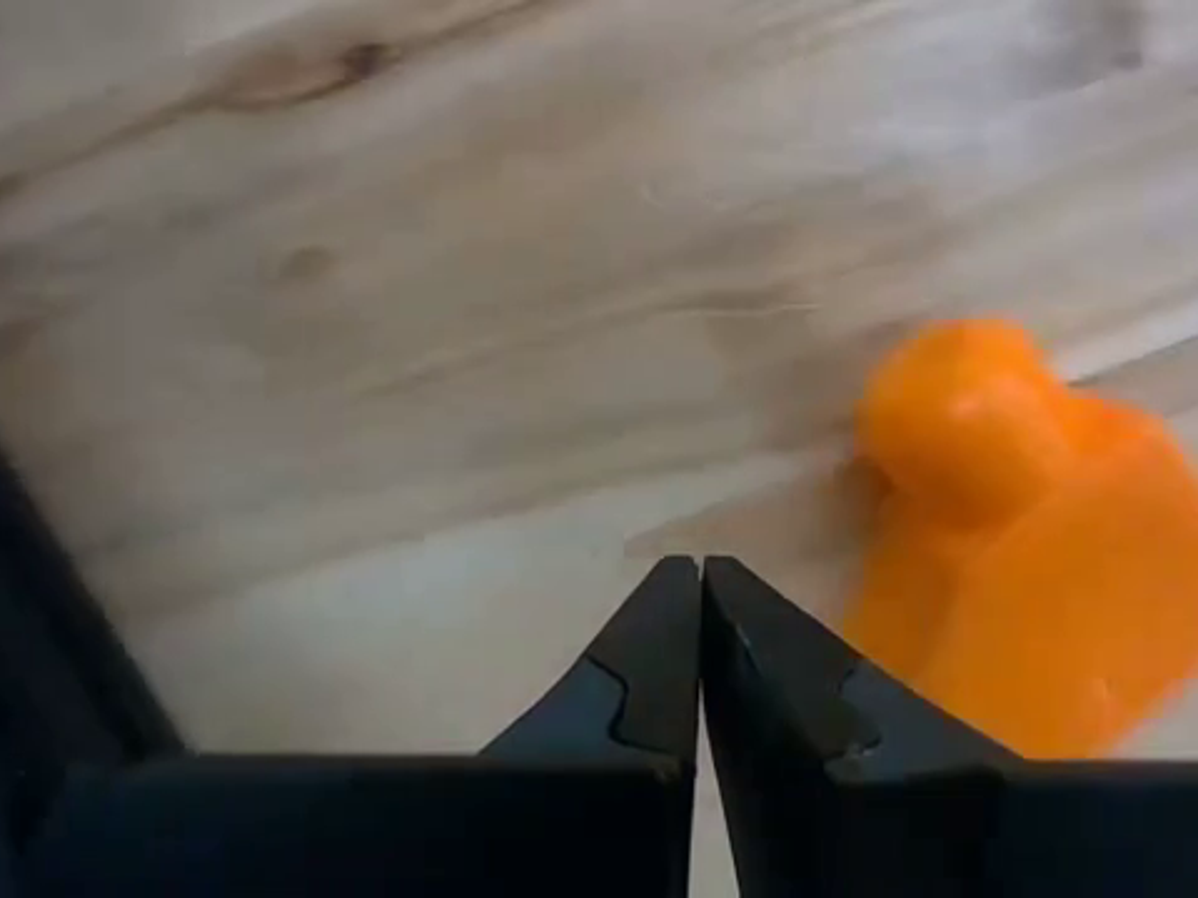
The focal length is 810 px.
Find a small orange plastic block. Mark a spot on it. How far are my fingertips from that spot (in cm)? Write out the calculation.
Where the fingertips would meet: at (704, 597), depth ≈ 11.0 cm
Small orange plastic block: at (1069, 577), depth ≈ 10.8 cm
Ahead = object depth - fingertip depth = 10.8 - 11.0 = -0.2 cm
Right of the fingertips ≈ 4.9 cm
Down from the fingertips ≈ -0.3 cm
Straight-line distance = √(ahead² + right² + down²) = √((-0.2)² + 4.9² + (-0.3)²) = 4.9 cm
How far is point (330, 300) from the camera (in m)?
0.121
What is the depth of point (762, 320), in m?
0.126
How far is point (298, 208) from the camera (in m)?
0.117
